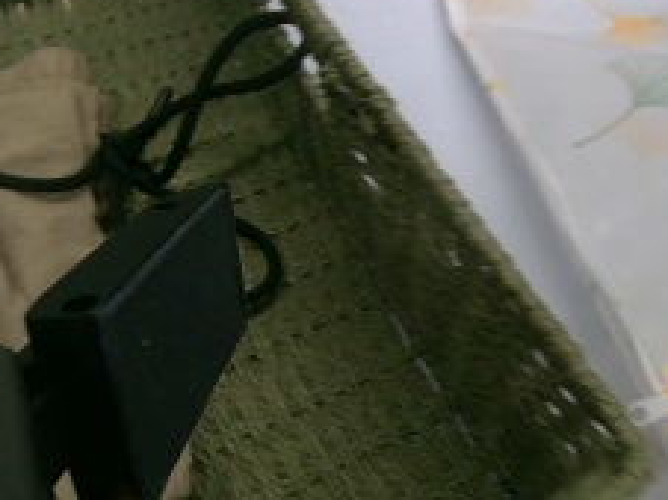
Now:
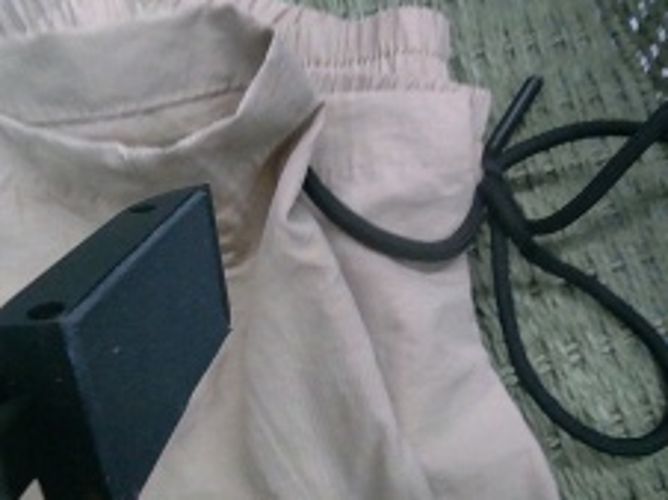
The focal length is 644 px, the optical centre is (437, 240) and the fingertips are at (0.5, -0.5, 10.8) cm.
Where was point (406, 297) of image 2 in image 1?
[26, 214]
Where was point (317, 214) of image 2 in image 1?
out of view
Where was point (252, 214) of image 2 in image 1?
out of view
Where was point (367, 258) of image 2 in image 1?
out of view
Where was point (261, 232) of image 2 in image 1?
out of view
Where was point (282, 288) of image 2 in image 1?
out of view
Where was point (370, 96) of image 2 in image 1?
[0, 98]
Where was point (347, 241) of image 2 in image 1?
out of view
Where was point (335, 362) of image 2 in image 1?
out of view
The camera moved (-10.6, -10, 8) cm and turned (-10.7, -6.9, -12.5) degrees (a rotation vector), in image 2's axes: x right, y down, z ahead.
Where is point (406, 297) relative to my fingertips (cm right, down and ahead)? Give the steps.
Same point in image 1: (26, 214)
Lens distortion: small
Without the rotation = (26, 214) rotated by (10.7, 6.9, 12.5) degrees = (142, 19)
Shift in y = 19 − 297 = -278 px
Pixels from centre = 19 − 240 = -221 px
Depth = (focal length × move down − pixels from centre × move ahead) / shift = (644 × (-10) − (-221) × 8) / (-278) = (-6440 − (-1768)) / (-278) = -4672 / (-278) = 16.8 cm
Right of the camera = (x − centre x) × depth / focal length = (406 − 437) × 16.8 / 644 = -0.8 cm
Down from the camera = (y − centre y) × depth / focal length = (297 − 240) × 16.8 / 644 = 1.5 cm
Offset = (right, down, depth) − fingertips = (-0.8, 1.5, 16.8) − (0.5, -0.5, 10.8) = (-1.3, 2.0, 6.0) cm
Is that point where the fingertips would close? no
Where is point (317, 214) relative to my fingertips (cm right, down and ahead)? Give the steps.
Same point in image 1: out of view, so can't triangulate
Depth by eye ≈ 16.7 cm
Right of the camera = (x − centre x) × depth / focal length = (317 − 437) × 16.7 / 644 = -3.1 cm
Down from the camera = (y − centre y) × depth / focal length = (214 − 240) × 16.7 / 644 = -0.7 cm
Offset = (right, down, depth) − fingertips = (-3.1, -0.7, 16.7) − (0.5, -0.5, 10.8) = (-3.6, -0.2, 5.9) cm
Is that point where the fingertips would close? no
